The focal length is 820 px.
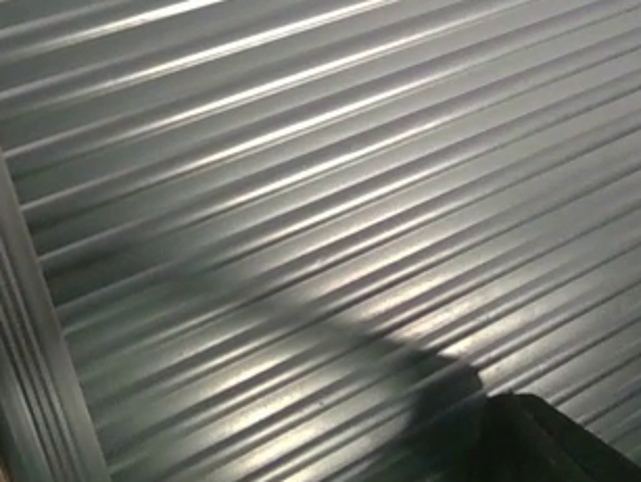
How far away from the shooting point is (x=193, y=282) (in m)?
0.07

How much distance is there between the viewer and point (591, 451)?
81 millimetres

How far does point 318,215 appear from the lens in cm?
7.8

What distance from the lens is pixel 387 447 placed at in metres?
0.09

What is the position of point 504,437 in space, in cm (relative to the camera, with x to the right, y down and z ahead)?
(1.9, 2.1, 9.3)

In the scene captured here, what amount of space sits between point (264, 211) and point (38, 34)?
0.084 ft

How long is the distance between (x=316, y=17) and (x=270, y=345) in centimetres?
3.1

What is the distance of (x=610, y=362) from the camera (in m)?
0.10

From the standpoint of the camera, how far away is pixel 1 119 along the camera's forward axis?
0.204 feet

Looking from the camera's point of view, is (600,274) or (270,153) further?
(600,274)

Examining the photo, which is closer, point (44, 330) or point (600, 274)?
point (44, 330)

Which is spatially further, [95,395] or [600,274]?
[600,274]

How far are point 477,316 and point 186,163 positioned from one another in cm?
3.6

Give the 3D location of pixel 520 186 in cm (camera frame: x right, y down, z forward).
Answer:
(2.1, -0.6, 8.8)

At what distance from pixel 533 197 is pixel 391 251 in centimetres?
1.8

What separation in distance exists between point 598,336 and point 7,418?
65 mm

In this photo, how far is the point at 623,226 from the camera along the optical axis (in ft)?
0.31

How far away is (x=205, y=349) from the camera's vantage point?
0.247ft

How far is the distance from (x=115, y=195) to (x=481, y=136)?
3.8cm

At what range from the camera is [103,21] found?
0.211 feet

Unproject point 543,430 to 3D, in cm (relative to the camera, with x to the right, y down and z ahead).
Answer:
(2.2, 1.8, 8.6)
